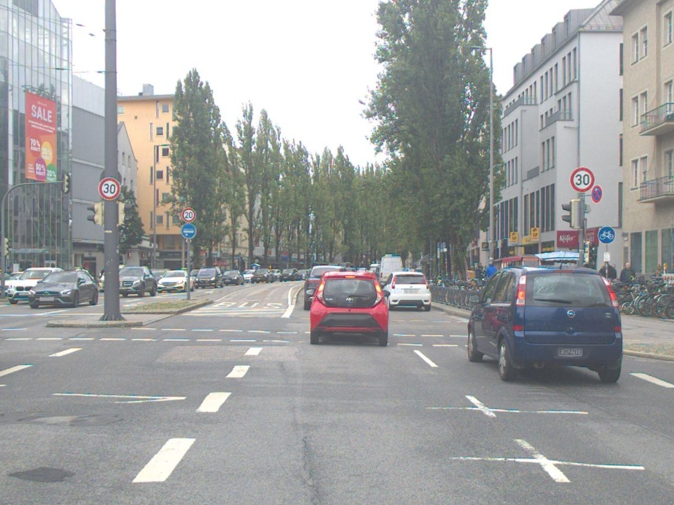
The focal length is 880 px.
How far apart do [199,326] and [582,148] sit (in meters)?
52.3

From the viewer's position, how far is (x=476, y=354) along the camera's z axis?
1478cm

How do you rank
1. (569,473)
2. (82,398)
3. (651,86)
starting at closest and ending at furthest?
(569,473)
(82,398)
(651,86)

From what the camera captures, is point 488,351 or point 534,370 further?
point 488,351

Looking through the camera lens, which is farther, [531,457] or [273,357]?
[273,357]

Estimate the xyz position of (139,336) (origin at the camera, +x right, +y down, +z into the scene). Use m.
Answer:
(-4.28, 1.75, 19.09)

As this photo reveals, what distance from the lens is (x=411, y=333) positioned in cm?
2105

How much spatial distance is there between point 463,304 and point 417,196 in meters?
33.2

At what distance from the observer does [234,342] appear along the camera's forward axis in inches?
681

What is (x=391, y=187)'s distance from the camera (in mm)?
66873

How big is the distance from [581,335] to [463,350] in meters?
5.51

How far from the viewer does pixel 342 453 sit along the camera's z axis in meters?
7.30

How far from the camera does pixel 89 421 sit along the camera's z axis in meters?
8.75

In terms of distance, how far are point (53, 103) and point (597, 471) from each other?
7549 cm

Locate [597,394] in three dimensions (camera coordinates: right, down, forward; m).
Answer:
(3.32, 1.73, 11.20)

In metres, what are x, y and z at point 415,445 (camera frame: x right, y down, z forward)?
(0.69, 1.63, 7.76)

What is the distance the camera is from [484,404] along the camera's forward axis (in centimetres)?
1000

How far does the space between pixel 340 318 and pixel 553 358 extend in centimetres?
650

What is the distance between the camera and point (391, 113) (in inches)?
2668

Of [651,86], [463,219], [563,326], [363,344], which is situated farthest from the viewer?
[463,219]

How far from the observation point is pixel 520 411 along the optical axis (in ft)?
31.3

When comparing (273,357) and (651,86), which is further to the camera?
(651,86)

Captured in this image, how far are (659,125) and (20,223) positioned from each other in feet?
160
